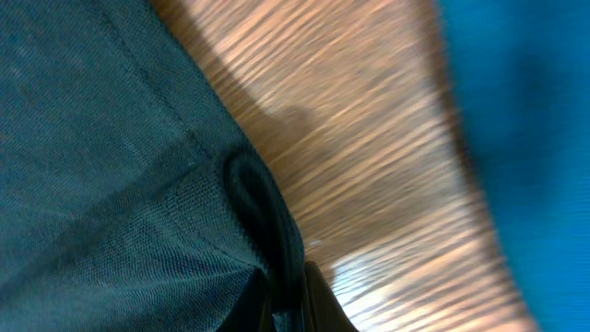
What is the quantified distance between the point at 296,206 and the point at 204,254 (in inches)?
1.36

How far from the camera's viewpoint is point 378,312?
10.2 cm

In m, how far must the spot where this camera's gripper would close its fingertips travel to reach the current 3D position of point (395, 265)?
0.033

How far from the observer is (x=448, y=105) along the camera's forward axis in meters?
0.079

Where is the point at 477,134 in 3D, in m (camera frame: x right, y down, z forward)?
(0.048, -0.008, 0.078)

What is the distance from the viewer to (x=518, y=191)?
79 mm

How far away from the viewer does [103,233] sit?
10.9 centimetres

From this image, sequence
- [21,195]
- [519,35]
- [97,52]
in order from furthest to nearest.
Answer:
[21,195] → [97,52] → [519,35]

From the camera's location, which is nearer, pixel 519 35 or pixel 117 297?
pixel 519 35

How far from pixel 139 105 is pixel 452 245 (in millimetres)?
104

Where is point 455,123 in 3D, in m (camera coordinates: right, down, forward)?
(0.044, -0.011, 0.080)

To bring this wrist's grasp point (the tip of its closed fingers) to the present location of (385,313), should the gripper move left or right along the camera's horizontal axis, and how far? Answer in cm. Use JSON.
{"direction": "right", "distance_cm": 3.2}

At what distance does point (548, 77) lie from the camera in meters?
0.070

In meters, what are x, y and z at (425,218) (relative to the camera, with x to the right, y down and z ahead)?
(0.040, 0.016, 0.089)

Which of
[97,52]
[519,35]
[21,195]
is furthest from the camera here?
[21,195]

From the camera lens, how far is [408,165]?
8.5cm

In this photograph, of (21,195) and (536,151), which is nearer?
(536,151)

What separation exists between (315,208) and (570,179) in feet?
0.218

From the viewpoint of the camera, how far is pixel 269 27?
3.12 inches

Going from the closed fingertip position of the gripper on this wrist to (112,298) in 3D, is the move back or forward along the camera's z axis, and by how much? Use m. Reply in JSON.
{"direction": "forward", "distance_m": 0.021}

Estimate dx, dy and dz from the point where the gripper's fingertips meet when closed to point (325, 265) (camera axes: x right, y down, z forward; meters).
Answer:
(0.011, -0.002, 0.004)

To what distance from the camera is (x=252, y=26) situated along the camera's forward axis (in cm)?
8.0

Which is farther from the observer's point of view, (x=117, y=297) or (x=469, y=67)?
(x=117, y=297)

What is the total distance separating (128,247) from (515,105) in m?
0.126

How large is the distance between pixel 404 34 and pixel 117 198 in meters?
0.105

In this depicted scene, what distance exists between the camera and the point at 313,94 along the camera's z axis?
83 millimetres
